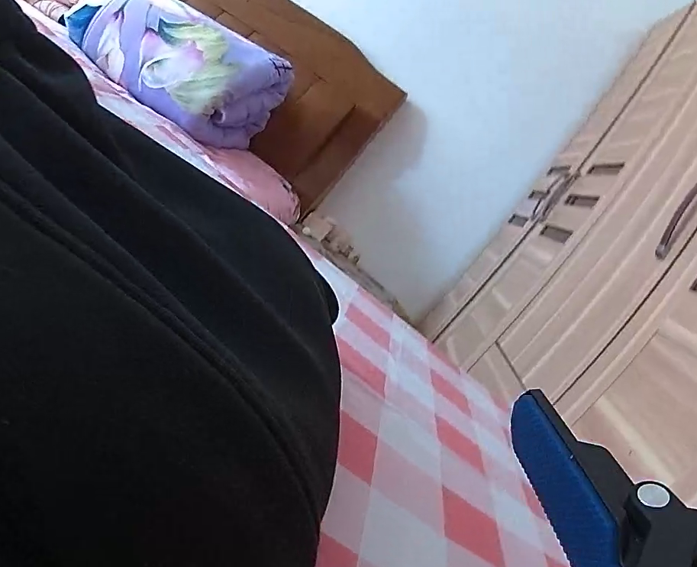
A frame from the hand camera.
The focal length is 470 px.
Q1. Find the depth of the spot at pixel (x=435, y=226).
A1. The scene depth at the spot at pixel (x=435, y=226) is 1904 millimetres.

Q2. Depth to the spot at pixel (x=554, y=546), please.
A2. Looking through the camera, the spot at pixel (x=554, y=546) is about 327 millimetres away.

Q3. How far from the spot at pixel (x=435, y=226) is the spot at pixel (x=521, y=282)?
A3. Taking depth into account, the spot at pixel (x=521, y=282) and the spot at pixel (x=435, y=226) are 705 millimetres apart.

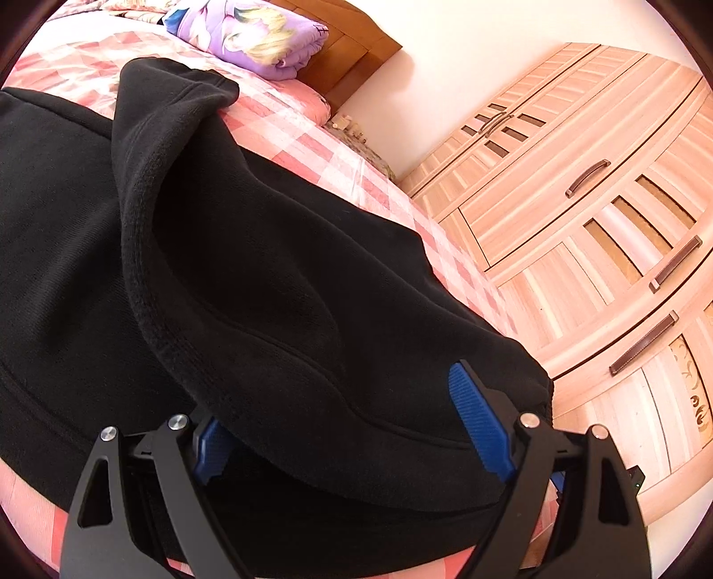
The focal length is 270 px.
Q4. Find the depth of the spot at pixel (x=389, y=58).
A4. The scene depth at the spot at pixel (x=389, y=58) is 1161 millimetres.

Q5. Depth to the spot at pixel (x=488, y=173), please.
A5. Looking through the camera, the spot at pixel (x=488, y=173) is about 998 millimetres away.

Q6. How far from the spot at pixel (x=403, y=106) is the spot at pixel (x=389, y=58)?
A6. Taking depth into account, the spot at pixel (x=389, y=58) and the spot at pixel (x=403, y=106) are 349 millimetres apart.

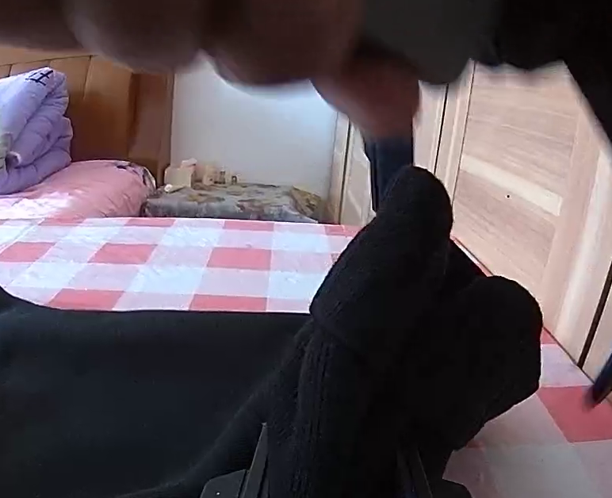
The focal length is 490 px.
Q7. Find the depth of the spot at pixel (x=139, y=290).
A7. The scene depth at the spot at pixel (x=139, y=290) is 380 millimetres.

Q8. Depth to the spot at pixel (x=265, y=188), please.
A8. Looking through the camera, the spot at pixel (x=265, y=188) is about 1818 millimetres away.

Q9. How far from the spot at pixel (x=265, y=188) is the spot at pixel (x=526, y=102)?
A9. Taking depth into account, the spot at pixel (x=526, y=102) and the spot at pixel (x=265, y=188) are 1445 millimetres apart.

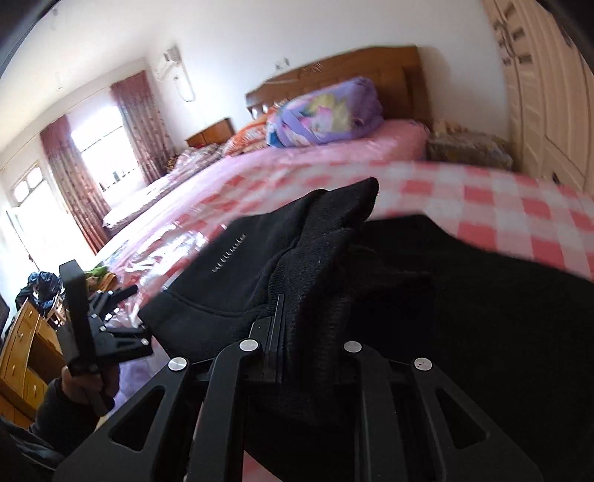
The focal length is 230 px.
Q10. Find the depth of the spot at pixel (x=111, y=171).
A10. The scene depth at the spot at pixel (x=111, y=171) is 3029 millimetres.

Q11. Depth to the spot at pixel (x=479, y=179), please.
A11. Looking through the camera, the spot at pixel (x=479, y=179) is about 318 millimetres away.

Q12. How far from the spot at pixel (x=479, y=179) is the spot at pixel (x=412, y=127)?
A12. Taking depth into account, the spot at pixel (x=412, y=127) and the spot at pixel (x=479, y=179) are 1059 millimetres apart.

